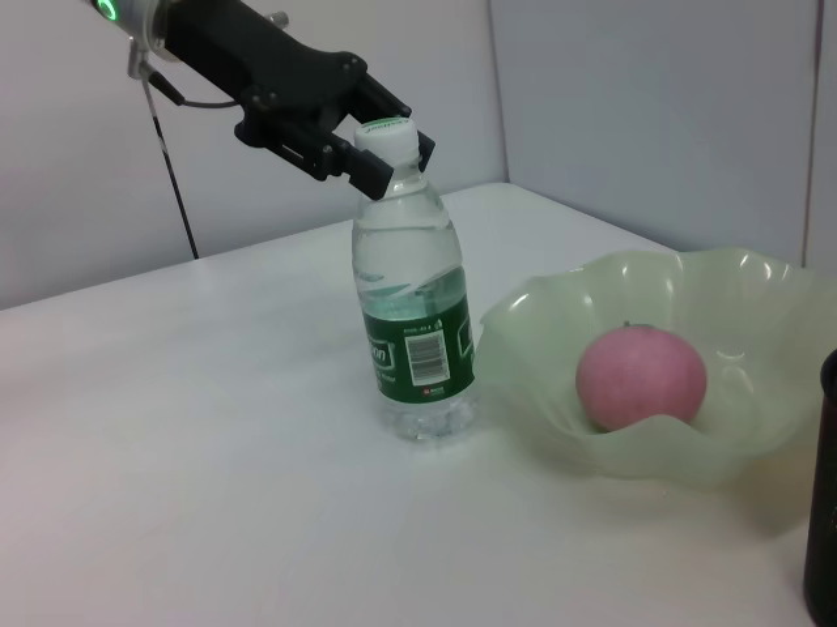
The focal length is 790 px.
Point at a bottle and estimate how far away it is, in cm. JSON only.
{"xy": [406, 242], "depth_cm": 41.0}
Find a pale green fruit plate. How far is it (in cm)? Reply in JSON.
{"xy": [756, 314], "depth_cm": 48.7}
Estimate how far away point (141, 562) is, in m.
0.405
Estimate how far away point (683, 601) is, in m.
0.334
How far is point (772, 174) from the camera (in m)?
0.567
